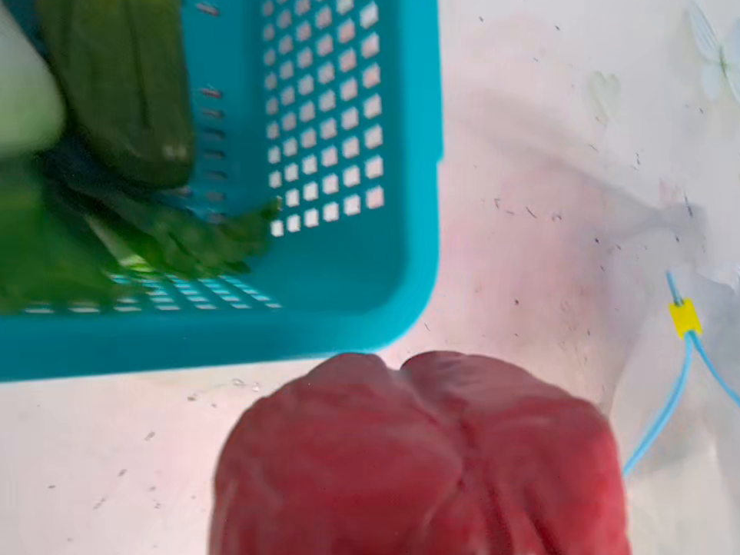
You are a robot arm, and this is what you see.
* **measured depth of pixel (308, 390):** 3.1in
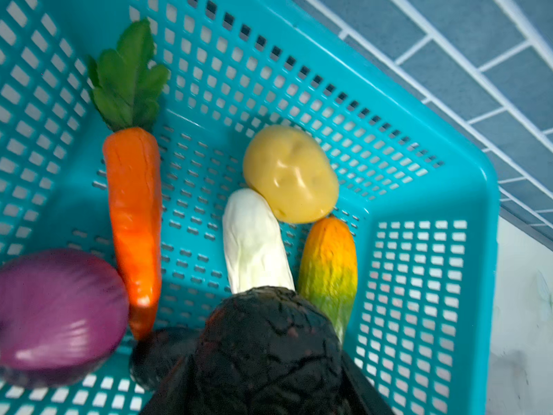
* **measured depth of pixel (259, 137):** 7.2in
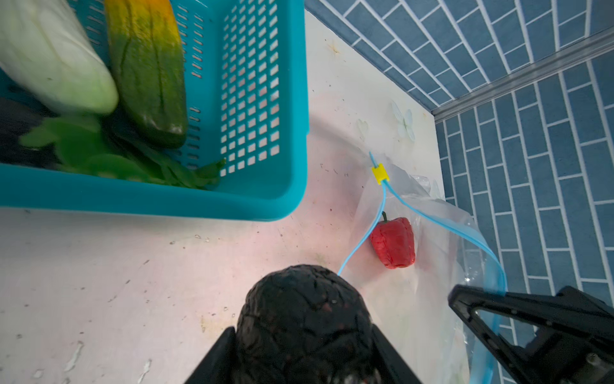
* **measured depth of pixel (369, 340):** 2.9in
